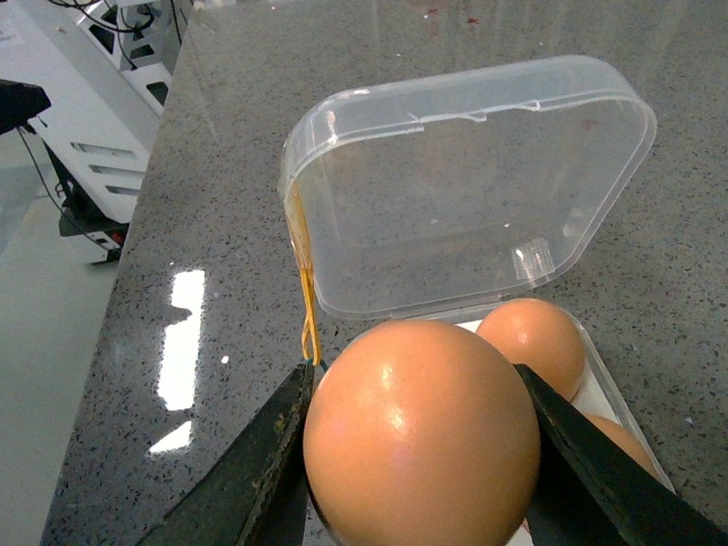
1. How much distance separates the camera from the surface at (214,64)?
about 46.4 centimeters
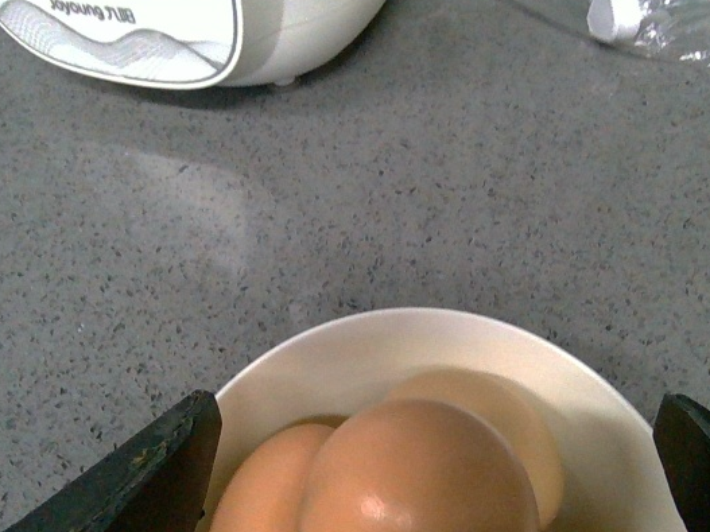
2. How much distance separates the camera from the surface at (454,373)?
about 13.5 centimeters
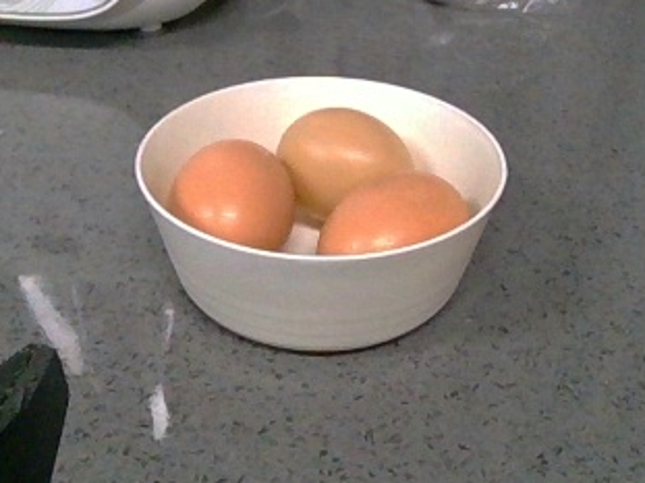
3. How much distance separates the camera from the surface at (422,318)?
about 26.2 centimeters
